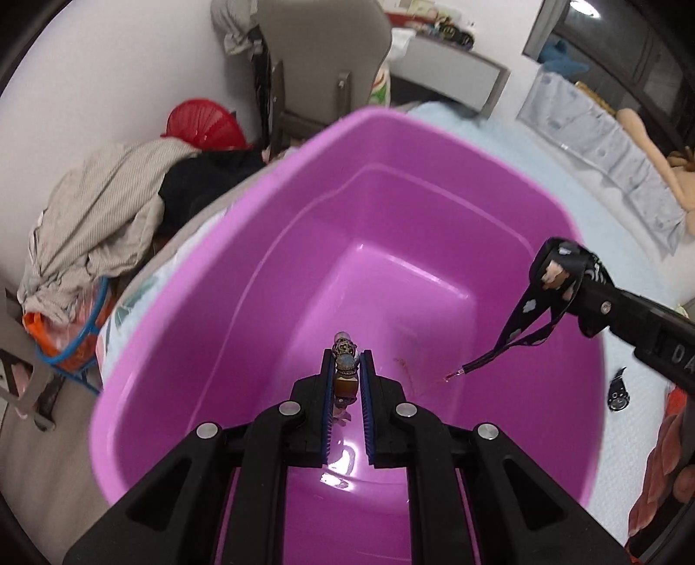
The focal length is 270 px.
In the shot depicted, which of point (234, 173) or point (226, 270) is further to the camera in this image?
point (234, 173)

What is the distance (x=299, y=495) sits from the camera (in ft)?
0.63

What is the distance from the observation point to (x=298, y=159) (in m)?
0.15

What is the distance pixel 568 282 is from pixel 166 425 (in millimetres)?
210

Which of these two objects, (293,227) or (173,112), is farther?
(173,112)

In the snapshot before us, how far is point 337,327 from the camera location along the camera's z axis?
291 millimetres

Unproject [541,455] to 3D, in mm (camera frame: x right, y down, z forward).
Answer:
(137, 117, 123)

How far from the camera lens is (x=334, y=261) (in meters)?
0.31

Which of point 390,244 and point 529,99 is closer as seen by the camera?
point 390,244

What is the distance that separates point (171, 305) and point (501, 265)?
1.066ft

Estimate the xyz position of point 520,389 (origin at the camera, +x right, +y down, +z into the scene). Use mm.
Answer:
(152, 87, 187)

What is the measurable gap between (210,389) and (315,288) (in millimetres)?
170

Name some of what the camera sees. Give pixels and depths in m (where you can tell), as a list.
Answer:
- beaded bracelet [345,363]
- glossy purple plastic tub [278,183]: 0.134 m

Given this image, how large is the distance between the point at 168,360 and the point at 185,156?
72.1cm

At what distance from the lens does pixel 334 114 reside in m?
0.67

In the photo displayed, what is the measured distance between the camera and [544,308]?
110mm

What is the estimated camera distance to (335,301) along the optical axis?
0.31 meters

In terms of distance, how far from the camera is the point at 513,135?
79.6cm
